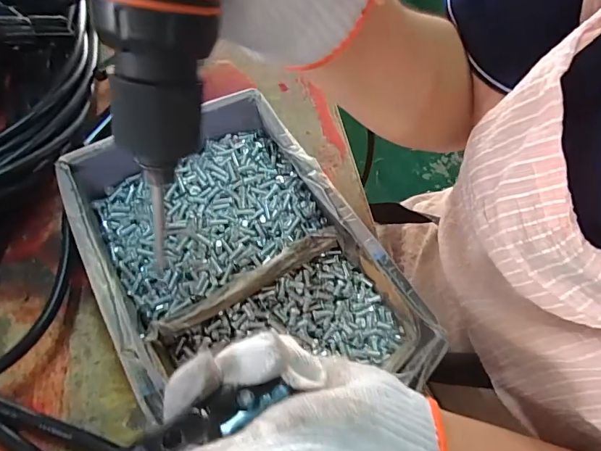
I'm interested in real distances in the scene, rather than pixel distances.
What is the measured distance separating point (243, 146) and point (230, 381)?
218mm

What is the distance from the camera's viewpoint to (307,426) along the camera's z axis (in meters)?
0.17

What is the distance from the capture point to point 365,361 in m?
0.28

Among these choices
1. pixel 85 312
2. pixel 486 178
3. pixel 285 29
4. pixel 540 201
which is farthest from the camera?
pixel 85 312

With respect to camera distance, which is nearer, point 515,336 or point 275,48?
point 275,48

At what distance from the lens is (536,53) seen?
26.2 cm

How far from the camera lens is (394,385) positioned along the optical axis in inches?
8.10

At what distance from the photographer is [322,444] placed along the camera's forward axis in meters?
0.16

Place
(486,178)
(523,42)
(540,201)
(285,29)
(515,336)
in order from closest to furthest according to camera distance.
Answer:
(285,29) < (540,201) < (486,178) < (515,336) < (523,42)

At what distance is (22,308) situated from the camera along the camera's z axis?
0.998 ft

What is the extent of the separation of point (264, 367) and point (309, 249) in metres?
0.12

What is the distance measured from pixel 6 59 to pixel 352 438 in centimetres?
42.4

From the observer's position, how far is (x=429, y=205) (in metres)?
0.45

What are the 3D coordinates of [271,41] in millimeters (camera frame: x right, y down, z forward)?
(-12, -73, 165)

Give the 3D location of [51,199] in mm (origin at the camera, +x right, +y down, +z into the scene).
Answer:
(-213, -22, 354)

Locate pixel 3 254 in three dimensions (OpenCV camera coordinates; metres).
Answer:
(-0.232, 0.023, 0.323)

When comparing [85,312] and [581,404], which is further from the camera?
[85,312]

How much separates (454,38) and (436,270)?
183mm

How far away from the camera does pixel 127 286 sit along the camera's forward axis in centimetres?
29.8

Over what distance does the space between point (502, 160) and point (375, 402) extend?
0.13 m

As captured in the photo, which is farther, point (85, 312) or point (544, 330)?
point (85, 312)

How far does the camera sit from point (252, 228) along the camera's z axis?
326mm

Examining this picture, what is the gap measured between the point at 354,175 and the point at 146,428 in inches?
10.54
